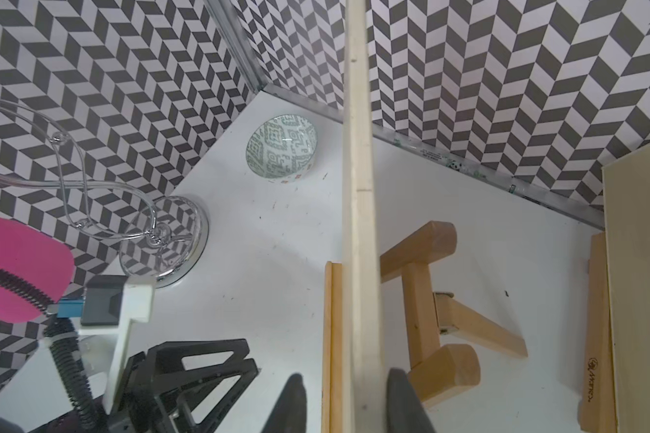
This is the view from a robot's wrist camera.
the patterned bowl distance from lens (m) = 0.590
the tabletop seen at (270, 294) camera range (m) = 0.469
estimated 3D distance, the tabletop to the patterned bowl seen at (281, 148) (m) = 0.245
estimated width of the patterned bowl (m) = 0.123
